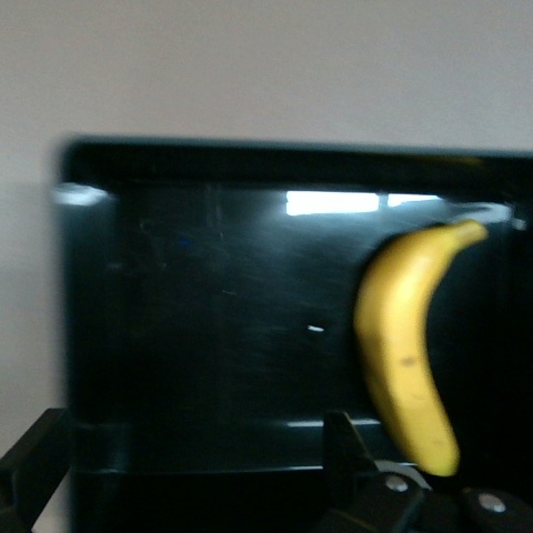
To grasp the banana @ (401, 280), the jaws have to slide right.
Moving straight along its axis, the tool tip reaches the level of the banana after 13 cm.
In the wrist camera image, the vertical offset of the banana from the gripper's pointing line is 5 cm up.
